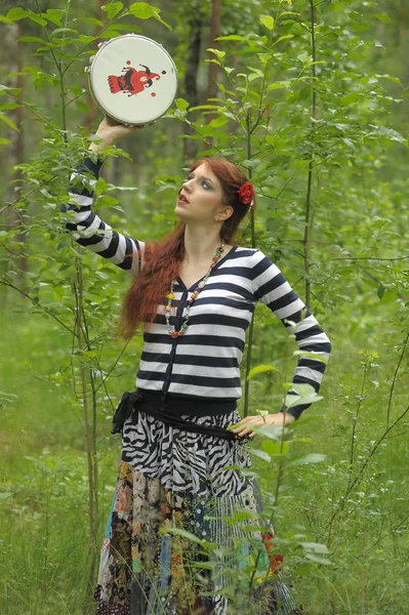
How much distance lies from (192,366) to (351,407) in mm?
844

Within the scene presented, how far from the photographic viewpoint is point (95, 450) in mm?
3777

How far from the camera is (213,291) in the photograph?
302 cm

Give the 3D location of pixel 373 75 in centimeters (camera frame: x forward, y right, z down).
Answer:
(355, 72, -100)

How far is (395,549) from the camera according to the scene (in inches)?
127

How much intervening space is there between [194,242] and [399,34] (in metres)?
16.9

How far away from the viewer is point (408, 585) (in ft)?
9.42

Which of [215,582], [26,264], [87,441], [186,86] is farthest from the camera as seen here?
[26,264]

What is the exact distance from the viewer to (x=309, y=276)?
3729 millimetres

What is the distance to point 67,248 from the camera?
3.01 m

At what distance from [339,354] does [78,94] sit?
3.05m

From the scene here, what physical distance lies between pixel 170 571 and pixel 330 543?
23.3 inches

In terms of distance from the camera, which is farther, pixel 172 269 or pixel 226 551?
pixel 172 269

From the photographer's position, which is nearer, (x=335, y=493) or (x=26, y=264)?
(x=335, y=493)

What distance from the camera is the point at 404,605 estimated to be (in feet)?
9.29

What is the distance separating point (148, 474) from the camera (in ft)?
10.1

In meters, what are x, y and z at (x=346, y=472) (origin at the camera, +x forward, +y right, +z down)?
(3.32, 0.57, 0.66)

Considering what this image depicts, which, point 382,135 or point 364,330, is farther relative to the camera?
point 364,330

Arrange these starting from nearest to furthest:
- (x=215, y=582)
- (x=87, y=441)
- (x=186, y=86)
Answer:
(x=215, y=582) < (x=87, y=441) < (x=186, y=86)

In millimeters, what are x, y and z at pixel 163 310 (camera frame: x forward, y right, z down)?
(3064, -152, 9)

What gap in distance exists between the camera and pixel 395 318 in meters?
3.75

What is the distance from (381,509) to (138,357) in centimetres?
137

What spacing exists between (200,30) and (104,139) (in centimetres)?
442
